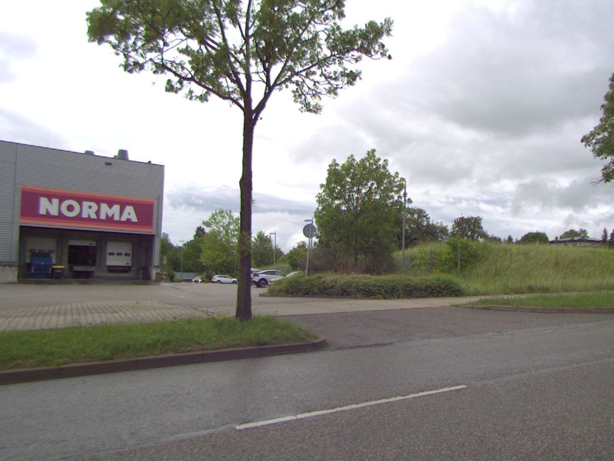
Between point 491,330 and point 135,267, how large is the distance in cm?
5215

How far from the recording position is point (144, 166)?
52031 mm

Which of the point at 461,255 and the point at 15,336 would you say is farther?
the point at 461,255

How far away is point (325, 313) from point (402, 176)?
43.6 feet

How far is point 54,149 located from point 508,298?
154ft

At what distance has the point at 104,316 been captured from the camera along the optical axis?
10414mm

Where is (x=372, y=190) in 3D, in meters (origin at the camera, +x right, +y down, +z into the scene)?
(3.54, -2.03, 24.56)

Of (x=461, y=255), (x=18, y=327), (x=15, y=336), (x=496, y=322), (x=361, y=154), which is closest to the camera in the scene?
(x=15, y=336)

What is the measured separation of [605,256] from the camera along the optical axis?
2996 centimetres

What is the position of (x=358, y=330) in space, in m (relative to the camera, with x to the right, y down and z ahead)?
(1.05, 1.96, 9.20)

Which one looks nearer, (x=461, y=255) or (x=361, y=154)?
(x=361, y=154)

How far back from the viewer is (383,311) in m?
11.8

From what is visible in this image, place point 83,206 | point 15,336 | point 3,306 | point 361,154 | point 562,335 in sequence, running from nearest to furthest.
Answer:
point 15,336 < point 562,335 < point 3,306 < point 361,154 < point 83,206

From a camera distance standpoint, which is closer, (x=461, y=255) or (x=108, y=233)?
(x=461, y=255)

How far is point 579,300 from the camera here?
1400cm

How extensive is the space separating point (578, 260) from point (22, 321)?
29.1m

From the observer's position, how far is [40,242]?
51559 mm

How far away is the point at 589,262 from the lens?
27678mm

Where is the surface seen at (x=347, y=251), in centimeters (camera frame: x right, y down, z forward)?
(209, 101, 2330)

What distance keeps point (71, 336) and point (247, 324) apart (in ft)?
9.69

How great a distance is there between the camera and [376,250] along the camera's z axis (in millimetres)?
22949

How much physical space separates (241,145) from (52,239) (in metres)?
50.3

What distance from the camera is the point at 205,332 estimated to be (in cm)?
821
